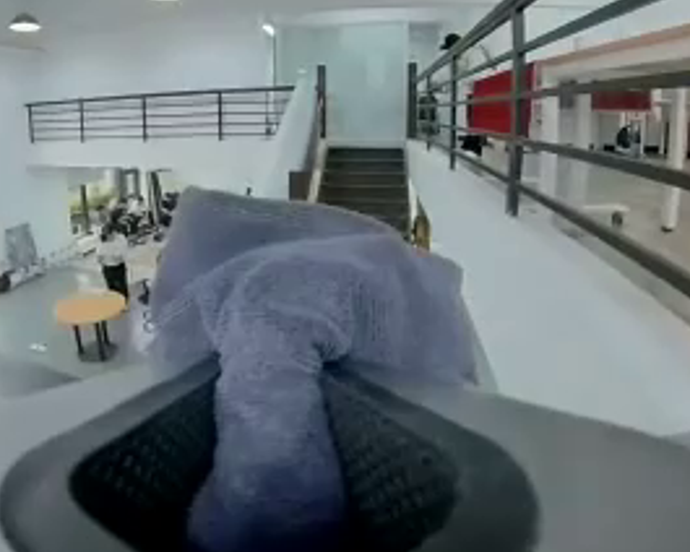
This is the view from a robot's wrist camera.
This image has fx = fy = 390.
<question>What distance separates the spot at pixel (626, 167) from the camera?
1. 0.81 m
2. 1.24 m</question>
<answer>1</answer>
<question>Looking at this photo, what's the depth of the spot at pixel (537, 27)?
1. 7.83 m
2. 4.92 m
3. 3.09 m
4. 1.94 m</question>
<answer>2</answer>
<question>Give me the range from the camera to the spot at pixel (154, 11).
1. 1.34 m
2. 5.16 m
3. 2.10 m
4. 3.29 m</question>
<answer>2</answer>
<question>Can you estimate how far the spot at pixel (626, 167) is from the spot at pixel (157, 113)?
1. 1.79 m
2. 7.09 m
3. 3.57 m</question>
<answer>2</answer>
<question>Can you tell how far the spot at pixel (157, 113) is from the camera?
1. 6.06 m
2. 3.19 m</question>
<answer>1</answer>
<question>Less than 3 m between the lens and the spot at pixel (1, 207)?
1. No
2. Yes</question>
<answer>1</answer>
<question>Depth of the spot at pixel (186, 126) from the viewer?
1. 0.93 m
2. 6.12 m
3. 3.27 m
4. 1.75 m</question>
<answer>2</answer>
<question>Where along the depth axis is the spot at pixel (66, 37), counting from the camera?
1. 5.59 m
2. 11.38 m
3. 7.97 m</question>
<answer>1</answer>
